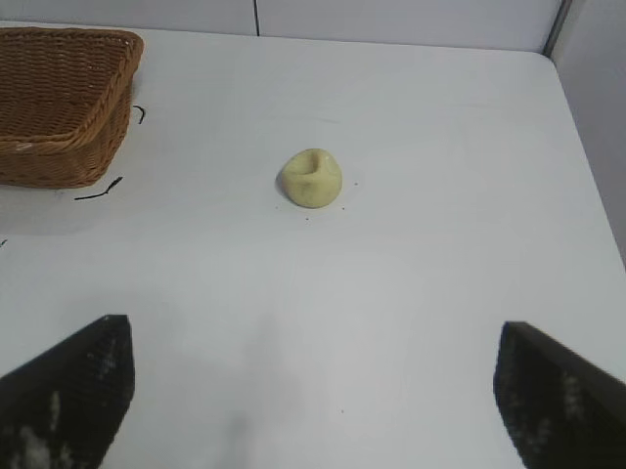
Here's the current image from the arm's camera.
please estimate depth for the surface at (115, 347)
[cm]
Depth: 10.9 cm.
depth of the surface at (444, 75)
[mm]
It's 667 mm away.
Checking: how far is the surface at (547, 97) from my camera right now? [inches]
Close to 25.1 in.
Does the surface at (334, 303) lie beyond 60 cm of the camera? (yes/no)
no
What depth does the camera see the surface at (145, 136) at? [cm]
Its depth is about 57.5 cm.
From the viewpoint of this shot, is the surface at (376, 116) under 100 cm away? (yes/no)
yes
